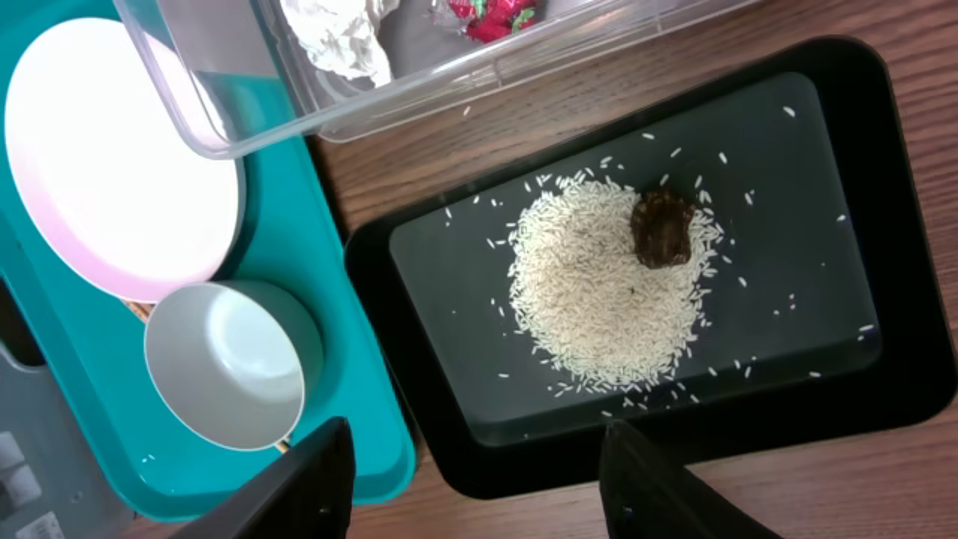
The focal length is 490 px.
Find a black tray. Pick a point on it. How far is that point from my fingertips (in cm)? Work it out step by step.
Where the fingertips would meet: pixel (473, 446), depth ≈ 9.5 cm
Black tray: pixel (514, 436), depth ≈ 33.0 cm
Ahead = object depth - fingertip depth = 33.0 - 9.5 = 23.5 cm
Right of the fingertips ≈ 2.7 cm
Down from the fingertips ≈ 8.0 cm
Straight-line distance = √(ahead² + right² + down²) = √(23.5² + 2.7² + 8.0²) = 25.0 cm
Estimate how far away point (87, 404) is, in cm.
41.5
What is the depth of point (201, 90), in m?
0.216
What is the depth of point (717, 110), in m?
0.246
